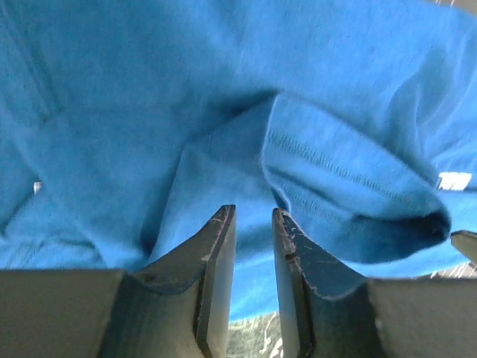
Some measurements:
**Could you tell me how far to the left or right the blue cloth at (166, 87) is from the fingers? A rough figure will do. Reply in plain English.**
The lateral offset of the blue cloth at (166, 87) from the gripper fingertips is 3 cm to the left.

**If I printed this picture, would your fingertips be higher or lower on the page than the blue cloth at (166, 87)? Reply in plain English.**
In the picture, the fingertips appear lower than the blue cloth at (166, 87).

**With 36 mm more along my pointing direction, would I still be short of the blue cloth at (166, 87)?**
no

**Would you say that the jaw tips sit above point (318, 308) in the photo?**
Yes.

